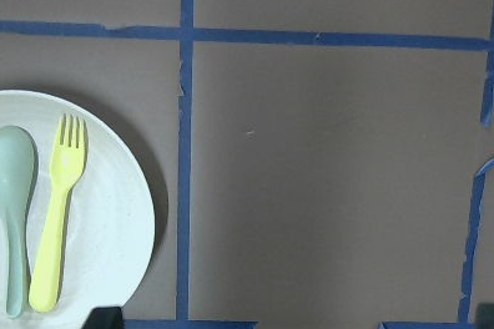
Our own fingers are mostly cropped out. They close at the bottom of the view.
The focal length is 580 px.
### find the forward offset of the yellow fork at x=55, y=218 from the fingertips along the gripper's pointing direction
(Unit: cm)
Approximately 28.3 cm

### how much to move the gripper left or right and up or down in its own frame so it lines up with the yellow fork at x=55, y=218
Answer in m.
Left: 0.173 m / down: 0.051 m

